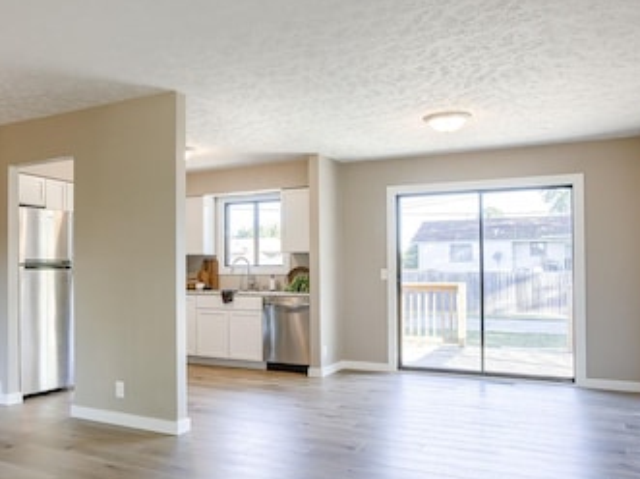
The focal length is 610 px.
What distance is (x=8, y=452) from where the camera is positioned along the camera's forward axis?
3648mm

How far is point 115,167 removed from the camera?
4710mm

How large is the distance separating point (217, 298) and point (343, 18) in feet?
16.3

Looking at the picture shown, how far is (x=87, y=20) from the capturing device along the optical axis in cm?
321

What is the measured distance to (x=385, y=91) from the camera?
15.8ft

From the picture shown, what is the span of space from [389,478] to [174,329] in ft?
5.98

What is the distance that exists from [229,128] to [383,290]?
9.83ft

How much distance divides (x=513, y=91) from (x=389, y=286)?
3.17m

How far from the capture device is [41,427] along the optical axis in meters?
4.30

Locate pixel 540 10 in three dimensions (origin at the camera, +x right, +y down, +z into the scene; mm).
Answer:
(1077, -1148, 3520)

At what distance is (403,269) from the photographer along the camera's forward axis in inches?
305

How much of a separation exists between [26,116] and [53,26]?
2074 mm

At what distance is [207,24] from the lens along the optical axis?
337 centimetres

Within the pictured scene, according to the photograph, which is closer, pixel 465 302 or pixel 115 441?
pixel 115 441

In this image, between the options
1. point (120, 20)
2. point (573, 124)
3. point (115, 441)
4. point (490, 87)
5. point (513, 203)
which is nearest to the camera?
point (120, 20)

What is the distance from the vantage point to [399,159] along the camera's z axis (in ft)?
25.2

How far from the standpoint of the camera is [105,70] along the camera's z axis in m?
3.99

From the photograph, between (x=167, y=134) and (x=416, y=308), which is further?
(x=416, y=308)

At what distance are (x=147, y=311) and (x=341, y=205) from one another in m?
3.86

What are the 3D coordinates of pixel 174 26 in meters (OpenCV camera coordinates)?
(-0.80, -1.16, 3.36)

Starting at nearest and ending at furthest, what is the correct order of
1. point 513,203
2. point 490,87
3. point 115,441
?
point 115,441 → point 490,87 → point 513,203

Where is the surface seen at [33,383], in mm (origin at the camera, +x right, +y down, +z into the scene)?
(-2729, 1372, 5383)

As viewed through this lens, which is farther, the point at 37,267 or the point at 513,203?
the point at 513,203
